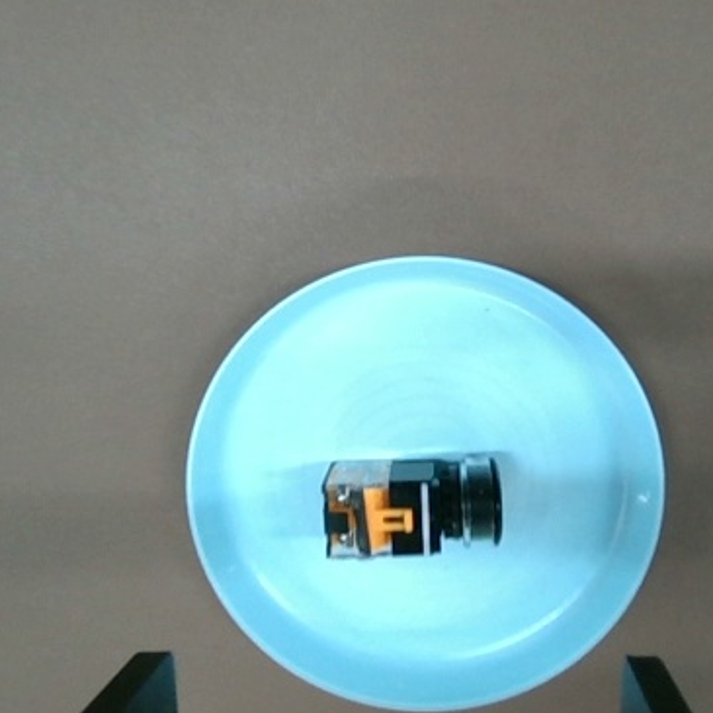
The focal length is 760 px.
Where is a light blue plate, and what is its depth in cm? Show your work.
Location: (397, 358)
Edges: (188, 484), (663, 484)
Size in the image = 663 - 188 = 475 px
Physical size ≈ 18.5 cm
Distance = focal length × physical size / size in the image = 760 × 18.5 / 475 = 29.6 cm
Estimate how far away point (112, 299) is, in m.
0.30
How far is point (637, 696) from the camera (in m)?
0.14
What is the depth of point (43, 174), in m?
0.29
